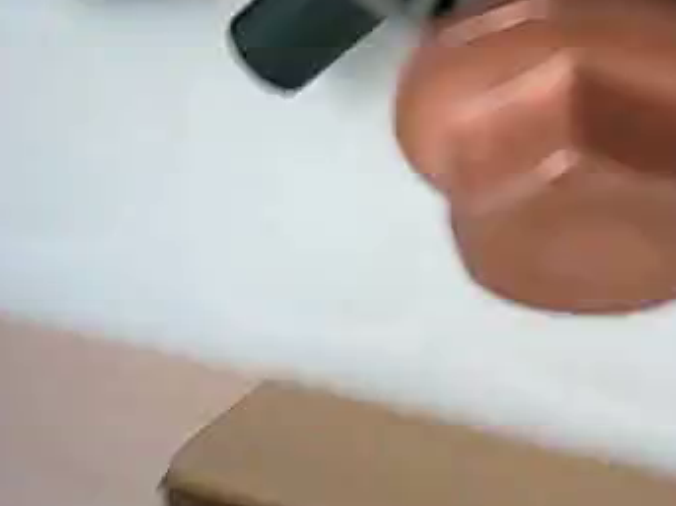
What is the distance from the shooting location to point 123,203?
0.318 metres

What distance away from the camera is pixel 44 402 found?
1.126 ft

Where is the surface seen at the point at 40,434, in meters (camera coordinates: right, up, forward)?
(-0.114, -0.069, 0.345)

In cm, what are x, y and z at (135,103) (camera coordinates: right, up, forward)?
(-7.1, 5.2, 31.2)

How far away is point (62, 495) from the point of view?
348 millimetres

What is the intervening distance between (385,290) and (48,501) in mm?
156

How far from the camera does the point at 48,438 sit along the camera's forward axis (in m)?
0.345

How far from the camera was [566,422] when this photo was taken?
314 millimetres

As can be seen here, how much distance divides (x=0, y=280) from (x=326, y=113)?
13.3 centimetres

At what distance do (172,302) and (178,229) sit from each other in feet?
0.087

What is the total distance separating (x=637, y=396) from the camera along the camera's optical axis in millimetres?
310

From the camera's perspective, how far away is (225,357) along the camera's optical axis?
1.064ft

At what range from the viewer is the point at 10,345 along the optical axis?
0.341 meters

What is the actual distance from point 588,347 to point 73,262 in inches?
7.29

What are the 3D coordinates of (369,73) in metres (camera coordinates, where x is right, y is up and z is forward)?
(0.011, 0.061, 0.303)

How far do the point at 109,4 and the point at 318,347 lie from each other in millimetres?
140

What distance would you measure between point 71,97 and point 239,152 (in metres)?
0.061

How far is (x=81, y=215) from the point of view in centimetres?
32.0
